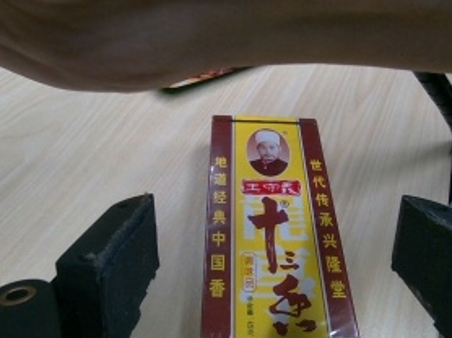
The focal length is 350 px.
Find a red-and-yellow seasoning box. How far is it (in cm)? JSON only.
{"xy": [277, 303], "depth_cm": 13.3}
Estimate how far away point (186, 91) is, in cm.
24.0
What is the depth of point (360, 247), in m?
0.18
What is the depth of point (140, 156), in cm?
20.4
